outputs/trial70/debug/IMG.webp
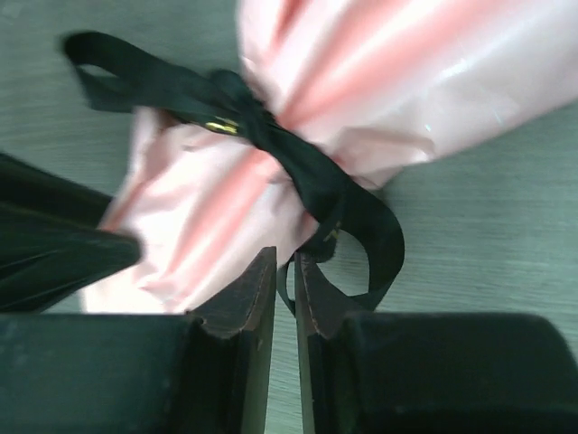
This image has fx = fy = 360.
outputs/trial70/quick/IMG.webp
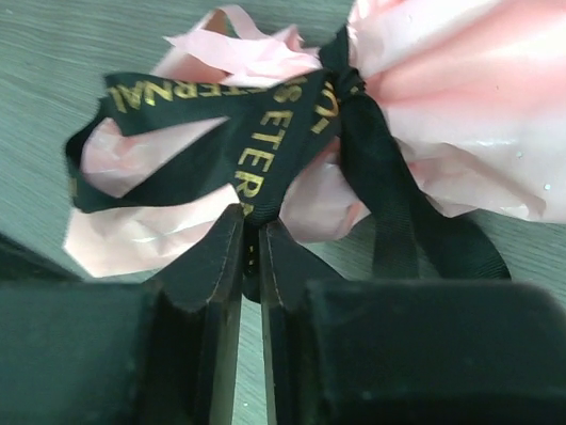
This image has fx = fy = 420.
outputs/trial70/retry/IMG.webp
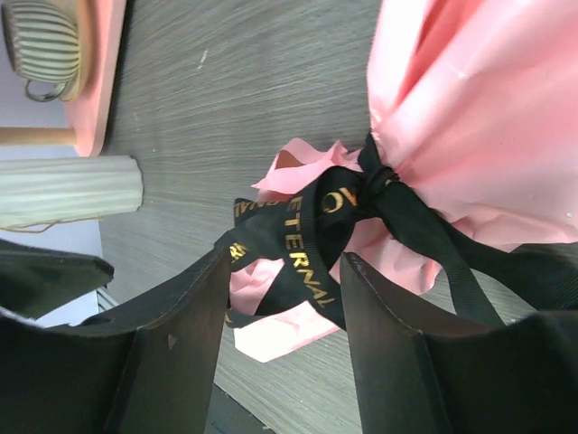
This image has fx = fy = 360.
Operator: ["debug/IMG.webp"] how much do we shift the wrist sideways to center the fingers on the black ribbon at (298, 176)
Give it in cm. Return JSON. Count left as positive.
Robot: {"left_cm": -0.6}
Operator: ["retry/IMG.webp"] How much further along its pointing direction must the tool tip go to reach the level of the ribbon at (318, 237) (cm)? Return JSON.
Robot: {"value_cm": 1.2}
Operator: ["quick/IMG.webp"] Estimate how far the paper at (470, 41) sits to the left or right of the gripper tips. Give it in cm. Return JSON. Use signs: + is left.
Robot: {"left_cm": -6.6}
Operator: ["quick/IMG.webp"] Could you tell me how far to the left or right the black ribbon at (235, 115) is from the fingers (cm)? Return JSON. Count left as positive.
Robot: {"left_cm": 0.5}
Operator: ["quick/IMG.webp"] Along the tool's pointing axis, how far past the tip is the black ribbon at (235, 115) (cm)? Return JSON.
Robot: {"value_cm": 2.9}
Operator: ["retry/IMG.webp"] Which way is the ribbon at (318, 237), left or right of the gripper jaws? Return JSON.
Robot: {"value": "right"}
